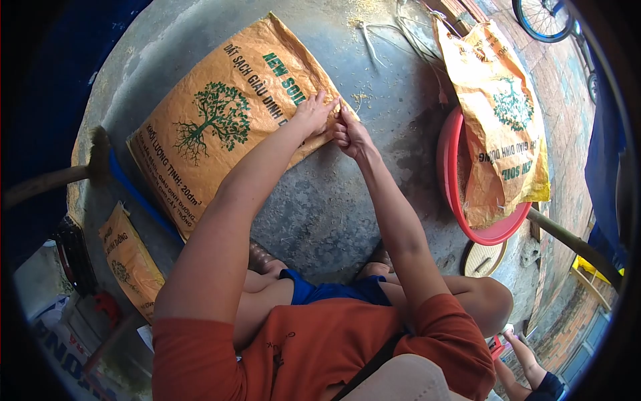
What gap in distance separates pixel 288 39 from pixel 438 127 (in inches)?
18.59

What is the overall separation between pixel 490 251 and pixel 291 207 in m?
0.800

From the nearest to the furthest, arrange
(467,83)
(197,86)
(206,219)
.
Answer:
1. (206,219)
2. (467,83)
3. (197,86)

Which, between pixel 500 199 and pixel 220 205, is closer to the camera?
pixel 220 205

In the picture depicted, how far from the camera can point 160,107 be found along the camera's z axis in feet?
1.243

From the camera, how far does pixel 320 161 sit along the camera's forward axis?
1.642 feet

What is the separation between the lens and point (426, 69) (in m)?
0.449

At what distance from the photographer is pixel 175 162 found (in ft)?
1.337

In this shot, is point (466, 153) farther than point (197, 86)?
Yes

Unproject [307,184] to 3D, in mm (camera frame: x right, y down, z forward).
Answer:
(-28, -37, 514)

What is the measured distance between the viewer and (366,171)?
39.9 cm

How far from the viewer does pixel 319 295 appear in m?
0.372

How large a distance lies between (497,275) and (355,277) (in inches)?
30.13

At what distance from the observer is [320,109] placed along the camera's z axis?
410 millimetres

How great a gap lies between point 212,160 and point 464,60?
2.182 ft

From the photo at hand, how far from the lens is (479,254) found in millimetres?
594

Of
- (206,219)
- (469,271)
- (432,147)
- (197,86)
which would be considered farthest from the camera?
(469,271)

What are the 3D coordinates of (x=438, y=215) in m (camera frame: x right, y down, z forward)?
(0.370, 0.050, 0.553)

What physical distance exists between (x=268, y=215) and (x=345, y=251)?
0.235 meters

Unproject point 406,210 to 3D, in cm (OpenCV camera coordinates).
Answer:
(15.8, 1.9, 34.6)

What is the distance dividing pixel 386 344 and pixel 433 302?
0.084m

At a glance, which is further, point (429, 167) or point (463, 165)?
point (429, 167)

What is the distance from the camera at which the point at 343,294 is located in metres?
0.364
